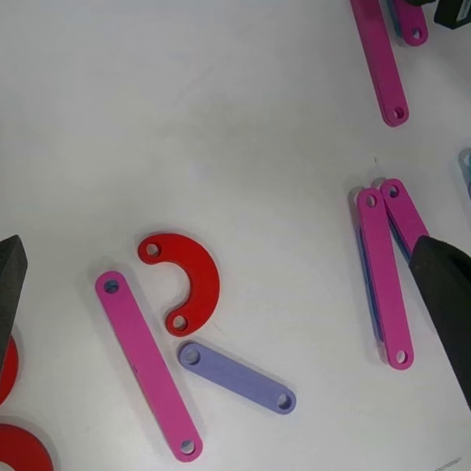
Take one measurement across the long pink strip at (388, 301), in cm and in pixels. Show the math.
True size: about 13.0 cm
Endpoints: (366, 188), (401, 368)
Apparent size = sqrt((401 - 366)^2 + (368 - 188)^2) = 183 px
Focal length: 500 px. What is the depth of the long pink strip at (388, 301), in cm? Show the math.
Distance = focal length * true size / apparent size = 500 * 13.0 / 183 = 35.5 cm
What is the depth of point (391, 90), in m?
0.36
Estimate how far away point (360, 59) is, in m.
0.37
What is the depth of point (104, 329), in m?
0.32
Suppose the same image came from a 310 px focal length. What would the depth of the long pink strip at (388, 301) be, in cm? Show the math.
Distance = focal length * true size / apparent size = 310 * 13.0 / 183 = 22.0 cm
